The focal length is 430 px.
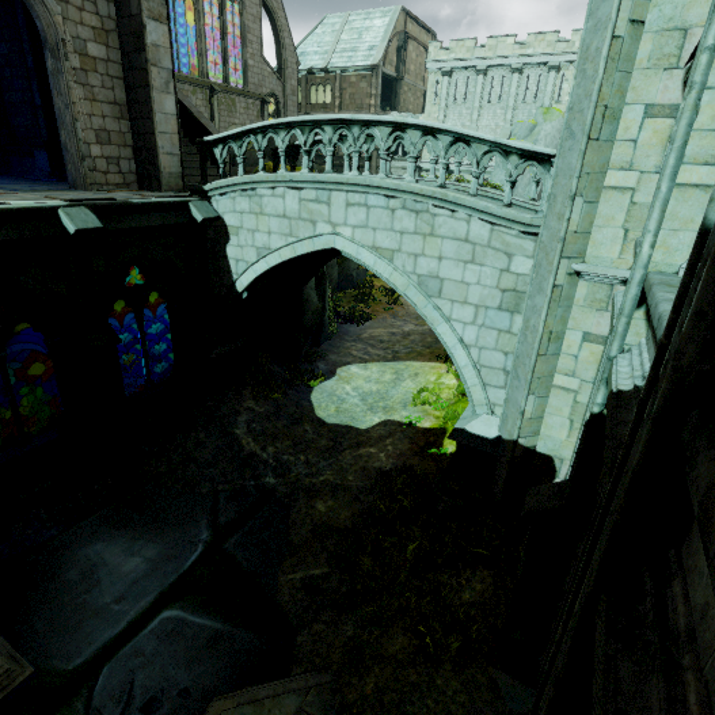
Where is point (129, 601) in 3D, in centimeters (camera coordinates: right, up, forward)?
(-413, -442, 794)

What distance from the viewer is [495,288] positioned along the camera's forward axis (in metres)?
8.74

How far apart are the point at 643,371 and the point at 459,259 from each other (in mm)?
5505

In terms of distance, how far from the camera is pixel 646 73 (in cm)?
638

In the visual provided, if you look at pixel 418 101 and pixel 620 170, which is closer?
pixel 620 170

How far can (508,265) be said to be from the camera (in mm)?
8474

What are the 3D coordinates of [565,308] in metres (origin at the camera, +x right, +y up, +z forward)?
(3.77, 0.90, 7.90)

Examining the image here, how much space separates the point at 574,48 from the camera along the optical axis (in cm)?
3636

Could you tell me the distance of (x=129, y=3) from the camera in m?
10.6

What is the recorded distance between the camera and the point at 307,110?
47145 mm

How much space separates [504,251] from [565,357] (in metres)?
2.33

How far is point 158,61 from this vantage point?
11.2m

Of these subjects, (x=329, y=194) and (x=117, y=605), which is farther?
(x=329, y=194)

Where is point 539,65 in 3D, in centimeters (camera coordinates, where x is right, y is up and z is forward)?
(1613, 2587, 3803)

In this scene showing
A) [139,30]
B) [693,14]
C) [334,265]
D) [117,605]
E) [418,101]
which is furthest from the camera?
[418,101]

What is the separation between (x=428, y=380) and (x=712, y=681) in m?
13.7

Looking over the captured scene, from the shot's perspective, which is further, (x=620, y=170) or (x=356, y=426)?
(x=356, y=426)

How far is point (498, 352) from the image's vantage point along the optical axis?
9.15 meters

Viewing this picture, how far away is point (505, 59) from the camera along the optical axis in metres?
38.9

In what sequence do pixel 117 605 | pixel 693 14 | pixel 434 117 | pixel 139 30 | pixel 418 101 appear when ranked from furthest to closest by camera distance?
pixel 418 101, pixel 434 117, pixel 139 30, pixel 117 605, pixel 693 14

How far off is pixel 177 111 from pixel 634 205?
459 inches

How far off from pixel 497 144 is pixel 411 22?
49.5 m

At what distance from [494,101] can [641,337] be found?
4452cm
